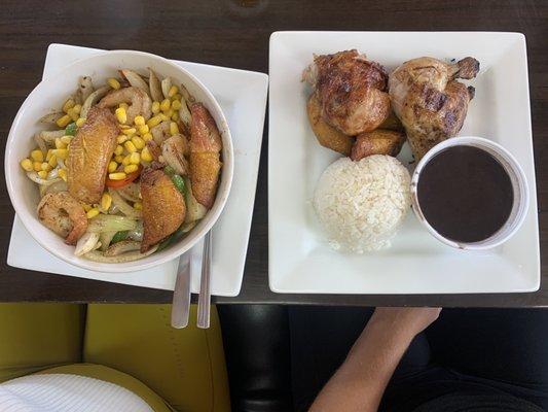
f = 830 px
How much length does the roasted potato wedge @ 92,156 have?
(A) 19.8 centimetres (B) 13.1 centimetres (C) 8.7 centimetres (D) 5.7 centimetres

C

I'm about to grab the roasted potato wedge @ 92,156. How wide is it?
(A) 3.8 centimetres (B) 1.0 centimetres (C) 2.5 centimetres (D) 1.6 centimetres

A

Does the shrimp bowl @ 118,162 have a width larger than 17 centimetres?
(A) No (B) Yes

B

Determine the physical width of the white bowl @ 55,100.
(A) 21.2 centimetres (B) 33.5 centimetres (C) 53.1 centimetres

A

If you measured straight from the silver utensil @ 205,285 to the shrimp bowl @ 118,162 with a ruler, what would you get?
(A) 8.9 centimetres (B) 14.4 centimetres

B

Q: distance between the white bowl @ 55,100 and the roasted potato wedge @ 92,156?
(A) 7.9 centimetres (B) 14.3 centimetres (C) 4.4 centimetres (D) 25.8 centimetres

A

